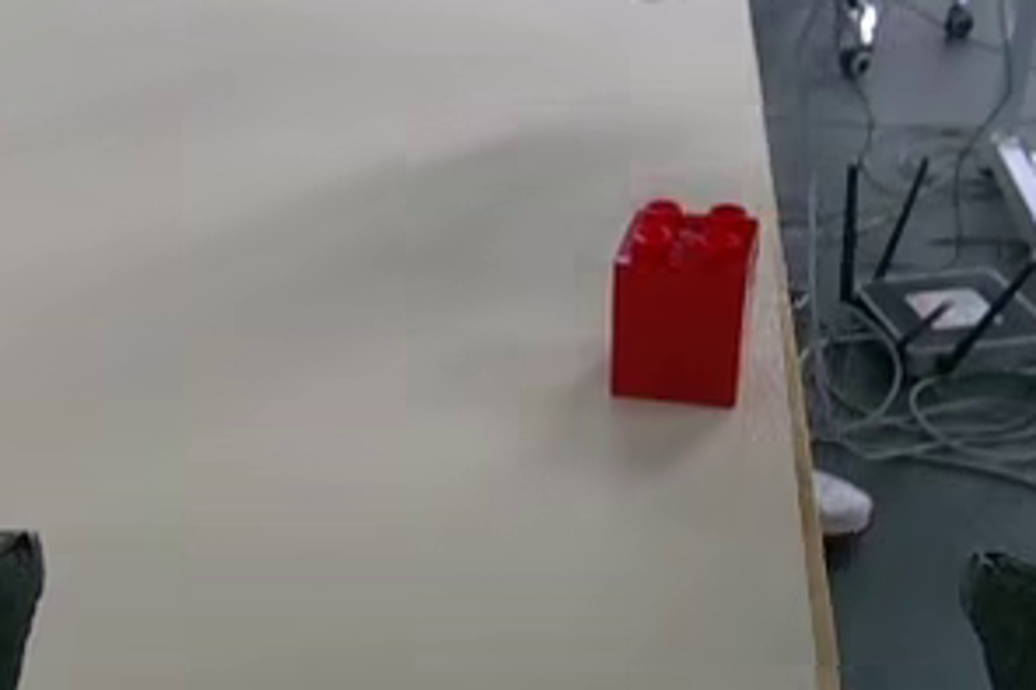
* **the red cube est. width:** 3.2 centimetres
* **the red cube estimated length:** 4.8 centimetres
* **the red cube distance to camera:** 33.6 centimetres
